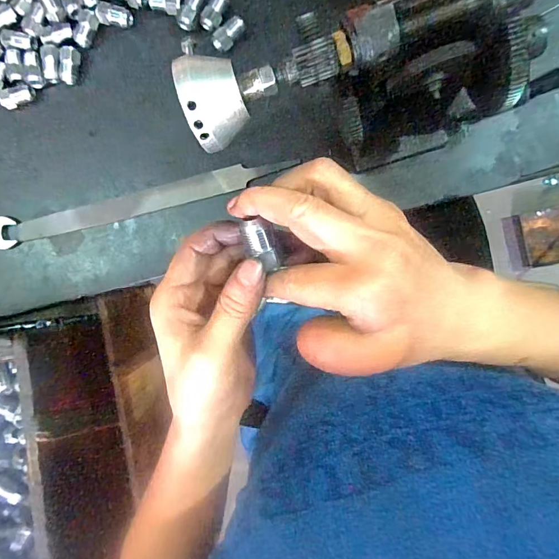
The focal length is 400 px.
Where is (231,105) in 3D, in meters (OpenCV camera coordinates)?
(-0.026, -0.095, 0.210)

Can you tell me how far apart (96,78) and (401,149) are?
31.1 cm

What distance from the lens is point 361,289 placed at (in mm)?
176

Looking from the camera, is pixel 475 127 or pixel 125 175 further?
pixel 125 175

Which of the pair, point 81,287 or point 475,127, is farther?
point 81,287

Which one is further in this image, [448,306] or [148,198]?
[148,198]

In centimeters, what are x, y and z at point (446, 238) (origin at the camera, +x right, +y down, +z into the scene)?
(20.5, -5.2, 50.5)

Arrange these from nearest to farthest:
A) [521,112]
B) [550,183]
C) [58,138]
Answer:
1. [521,112]
2. [58,138]
3. [550,183]

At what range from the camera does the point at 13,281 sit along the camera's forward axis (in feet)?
1.411

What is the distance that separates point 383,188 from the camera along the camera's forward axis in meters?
0.376

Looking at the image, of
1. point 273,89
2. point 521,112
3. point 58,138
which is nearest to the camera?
point 273,89

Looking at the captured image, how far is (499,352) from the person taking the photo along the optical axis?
0.226m

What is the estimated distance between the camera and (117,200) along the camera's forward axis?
40.0 cm

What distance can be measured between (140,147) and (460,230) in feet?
1.278

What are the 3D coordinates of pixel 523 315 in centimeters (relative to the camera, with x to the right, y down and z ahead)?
(13.1, 1.8, 22.4)

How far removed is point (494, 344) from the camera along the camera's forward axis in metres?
0.224

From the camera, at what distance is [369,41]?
0.668ft

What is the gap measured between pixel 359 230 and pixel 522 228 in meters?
0.880

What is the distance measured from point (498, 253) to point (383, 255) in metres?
0.898

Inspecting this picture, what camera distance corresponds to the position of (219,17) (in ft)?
1.182

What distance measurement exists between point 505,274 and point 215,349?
91.7 centimetres

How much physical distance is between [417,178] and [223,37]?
0.736ft

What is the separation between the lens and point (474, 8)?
204 millimetres
